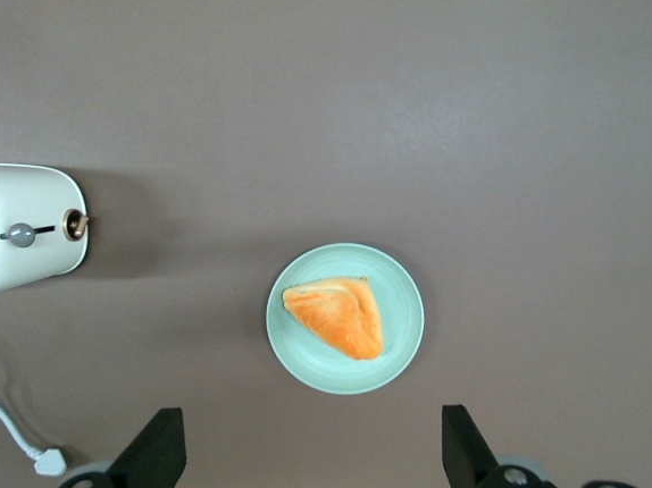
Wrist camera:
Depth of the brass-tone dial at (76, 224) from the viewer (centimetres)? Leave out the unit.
53.5
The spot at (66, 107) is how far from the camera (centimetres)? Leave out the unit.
55.7
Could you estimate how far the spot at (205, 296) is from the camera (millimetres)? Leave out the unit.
582
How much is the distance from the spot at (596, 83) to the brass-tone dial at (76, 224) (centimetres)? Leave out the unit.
64.9
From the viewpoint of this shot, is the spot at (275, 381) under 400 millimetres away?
no
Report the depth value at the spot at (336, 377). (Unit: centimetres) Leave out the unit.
57.4
